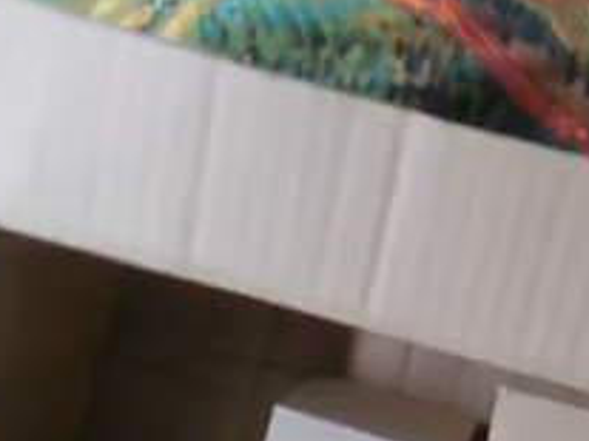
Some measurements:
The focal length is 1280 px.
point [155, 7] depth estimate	46.0cm.
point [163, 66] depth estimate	30.0cm.
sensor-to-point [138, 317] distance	45.6cm.
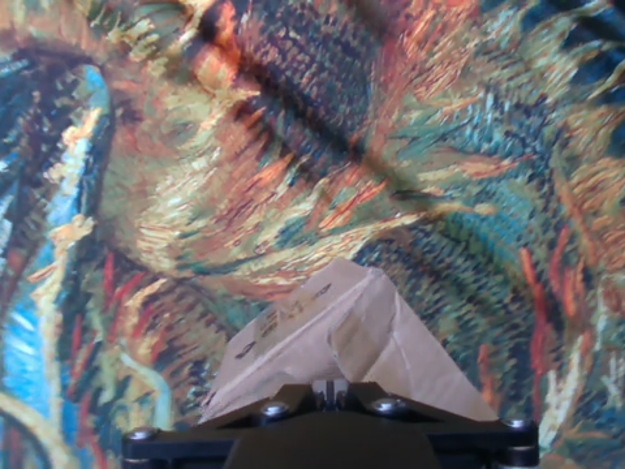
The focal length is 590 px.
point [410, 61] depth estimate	42.7cm.
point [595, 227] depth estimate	43.2cm.
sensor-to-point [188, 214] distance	43.3cm.
